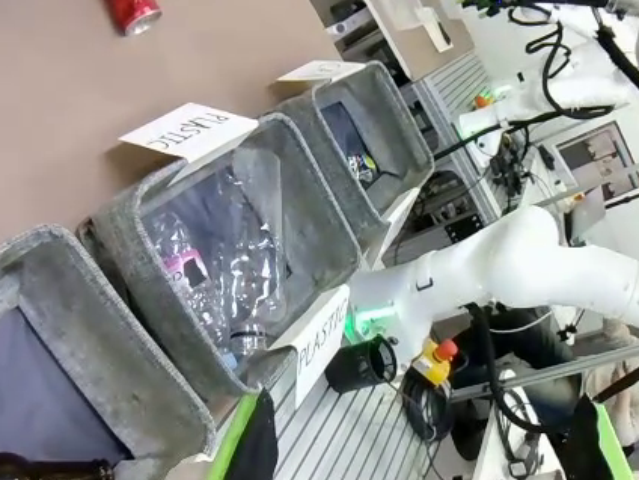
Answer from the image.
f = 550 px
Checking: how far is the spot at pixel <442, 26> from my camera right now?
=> 217.6 centimeters
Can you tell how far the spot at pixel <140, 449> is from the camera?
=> 44.8 centimeters
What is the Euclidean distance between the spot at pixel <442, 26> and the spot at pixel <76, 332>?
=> 212.4 centimeters
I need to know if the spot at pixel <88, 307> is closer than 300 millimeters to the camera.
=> No
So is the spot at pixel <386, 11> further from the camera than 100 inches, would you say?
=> No
